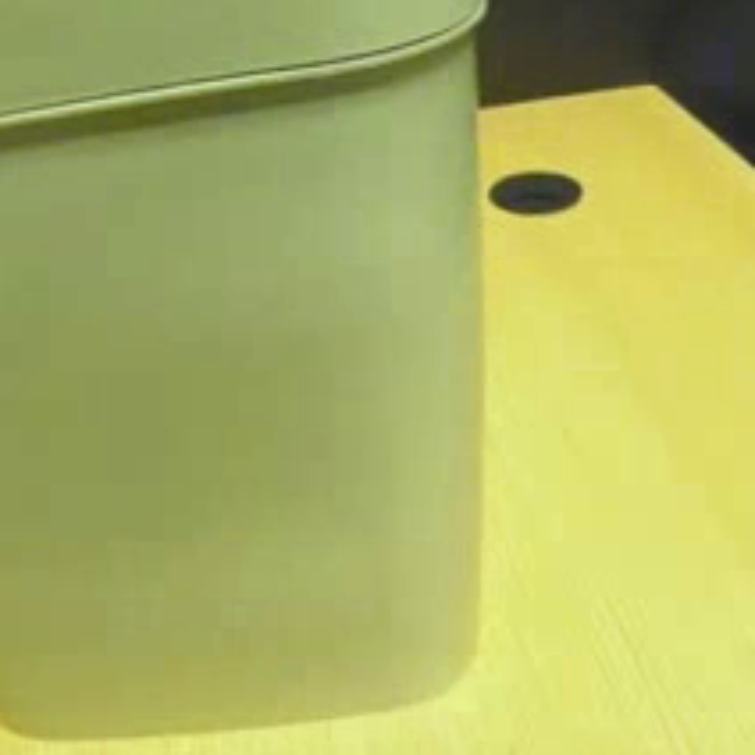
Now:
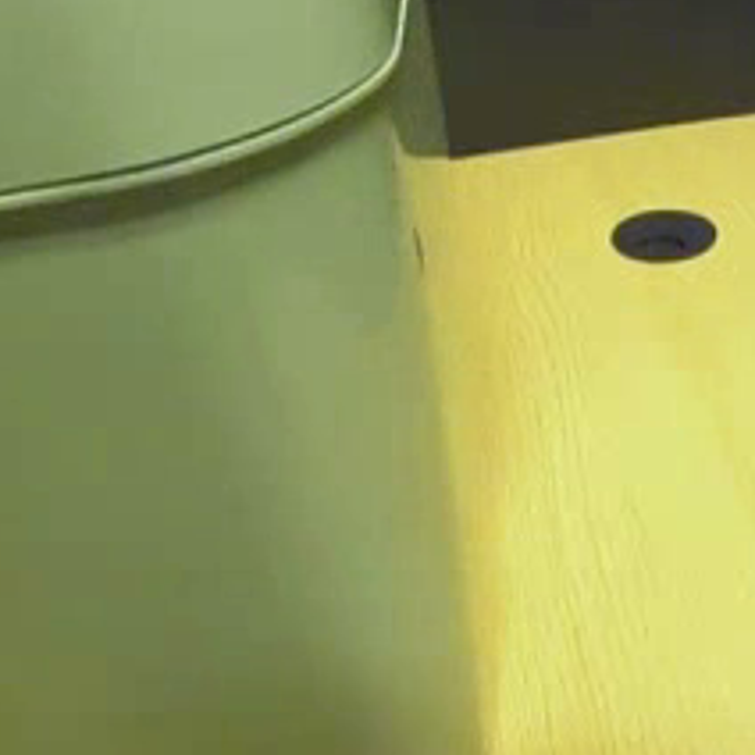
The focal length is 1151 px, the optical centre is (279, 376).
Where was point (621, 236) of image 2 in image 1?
[499, 193]
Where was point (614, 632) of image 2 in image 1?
[558, 513]
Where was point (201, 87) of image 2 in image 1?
[383, 14]
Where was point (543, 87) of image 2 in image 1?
hidden
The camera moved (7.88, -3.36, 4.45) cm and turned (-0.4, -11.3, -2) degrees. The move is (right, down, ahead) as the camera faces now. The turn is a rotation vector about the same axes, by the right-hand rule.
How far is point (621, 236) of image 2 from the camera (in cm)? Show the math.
In image 1: (499, 193)
Lens distortion: too large to triangulate
Depth by eye ~ 57.2 cm
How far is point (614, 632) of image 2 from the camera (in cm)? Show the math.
In image 1: (558, 513)
Lens distortion: too large to triangulate
Depth by eye ~ 36.6 cm
